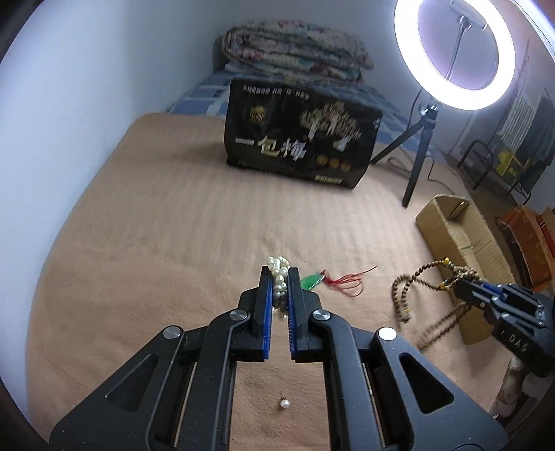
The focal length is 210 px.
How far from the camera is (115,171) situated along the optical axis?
0.977 ft

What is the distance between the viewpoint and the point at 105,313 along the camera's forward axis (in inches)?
6.45

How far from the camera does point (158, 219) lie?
0.843ft

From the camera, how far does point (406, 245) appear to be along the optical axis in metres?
0.299

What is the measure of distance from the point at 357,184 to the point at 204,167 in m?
0.275

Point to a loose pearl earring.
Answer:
[284, 404]

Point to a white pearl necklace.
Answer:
[278, 269]

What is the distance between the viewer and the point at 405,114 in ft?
4.630

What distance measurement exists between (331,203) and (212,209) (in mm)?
182

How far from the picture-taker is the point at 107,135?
0.988ft

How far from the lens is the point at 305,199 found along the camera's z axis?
32.6cm

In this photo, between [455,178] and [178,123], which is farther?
[455,178]

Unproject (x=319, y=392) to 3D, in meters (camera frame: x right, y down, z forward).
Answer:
(0.042, 0.174, 0.159)

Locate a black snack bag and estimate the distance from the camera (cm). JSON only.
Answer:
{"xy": [300, 139], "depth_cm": 31.3}

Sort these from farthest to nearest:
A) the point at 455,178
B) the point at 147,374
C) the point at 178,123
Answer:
the point at 455,178, the point at 178,123, the point at 147,374

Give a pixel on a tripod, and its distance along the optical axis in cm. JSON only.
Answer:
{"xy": [421, 153], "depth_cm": 32.2}

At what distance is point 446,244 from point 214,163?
1.331ft

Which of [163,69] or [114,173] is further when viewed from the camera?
[163,69]

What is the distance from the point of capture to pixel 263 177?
344mm

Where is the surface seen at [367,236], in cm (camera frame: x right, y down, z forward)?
(13.4, 2.7, 29.7)

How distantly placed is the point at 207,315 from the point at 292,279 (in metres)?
0.139
